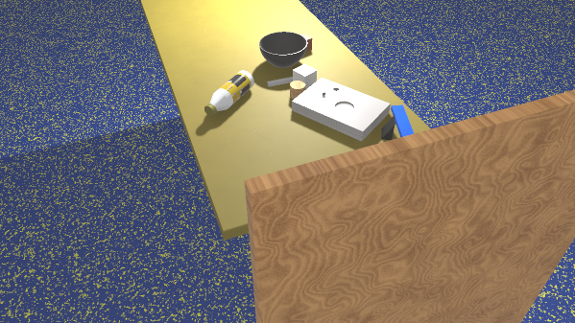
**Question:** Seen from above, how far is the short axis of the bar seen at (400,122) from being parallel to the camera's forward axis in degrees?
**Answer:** Around 88 deg

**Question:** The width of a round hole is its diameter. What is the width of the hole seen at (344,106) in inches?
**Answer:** Around 1.9 inches

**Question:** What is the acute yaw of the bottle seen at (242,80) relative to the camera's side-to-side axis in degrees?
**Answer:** Around 60 deg

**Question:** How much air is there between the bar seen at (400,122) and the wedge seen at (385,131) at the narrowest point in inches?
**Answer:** Around 0.6 inches

